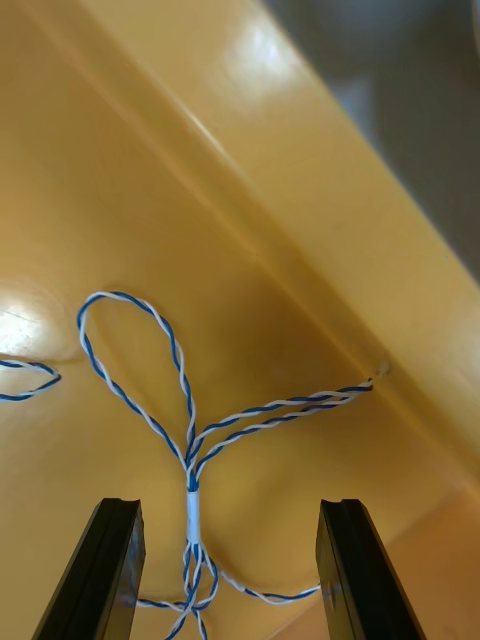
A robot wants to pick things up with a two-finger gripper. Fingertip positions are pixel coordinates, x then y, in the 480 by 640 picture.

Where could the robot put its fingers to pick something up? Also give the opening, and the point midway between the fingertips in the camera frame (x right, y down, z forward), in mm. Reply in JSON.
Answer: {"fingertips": [[57, 366], [139, 339]], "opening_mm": 26, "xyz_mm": [-40, 10, 118]}

